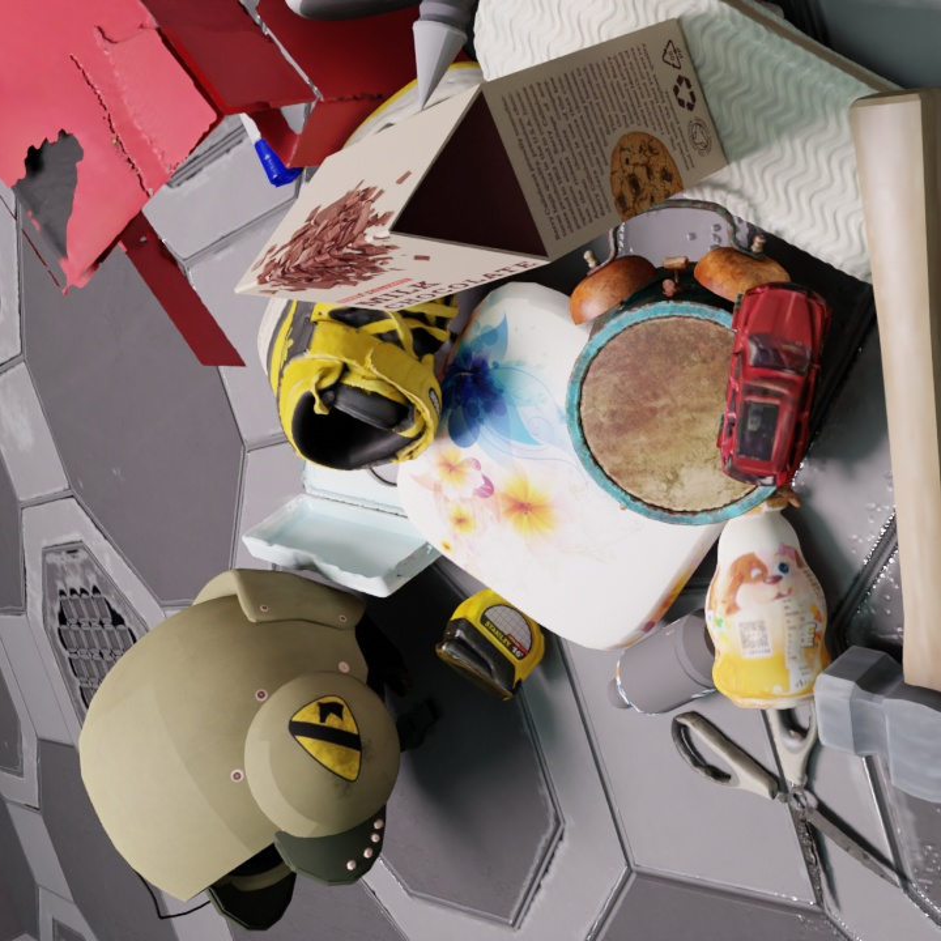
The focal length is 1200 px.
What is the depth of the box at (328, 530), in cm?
89.3
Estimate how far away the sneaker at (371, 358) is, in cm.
65.6
